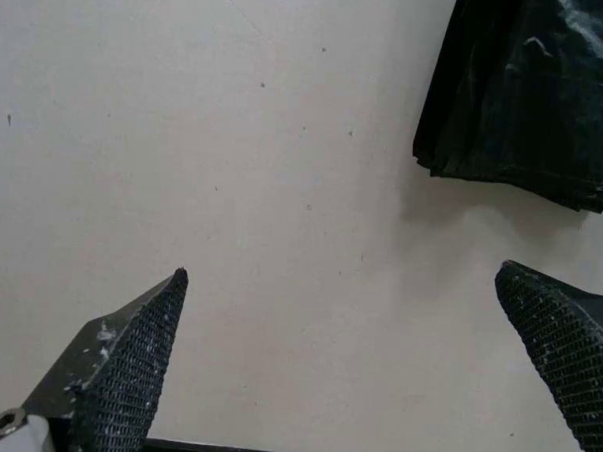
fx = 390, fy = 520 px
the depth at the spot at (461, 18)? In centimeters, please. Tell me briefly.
Depth: 38 cm.

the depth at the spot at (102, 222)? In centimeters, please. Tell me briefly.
Depth: 45 cm.

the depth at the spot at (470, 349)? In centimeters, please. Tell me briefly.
Depth: 53 cm.

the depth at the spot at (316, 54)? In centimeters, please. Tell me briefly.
Depth: 43 cm.

